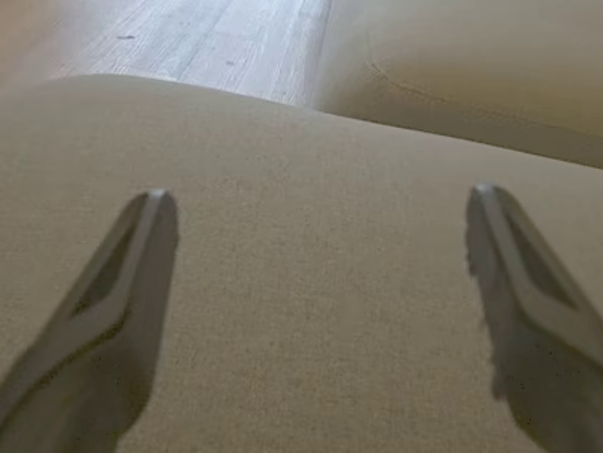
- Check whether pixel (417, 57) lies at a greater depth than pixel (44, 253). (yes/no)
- yes
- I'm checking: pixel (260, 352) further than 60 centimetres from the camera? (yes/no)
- no
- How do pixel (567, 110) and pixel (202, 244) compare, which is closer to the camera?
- pixel (202, 244)
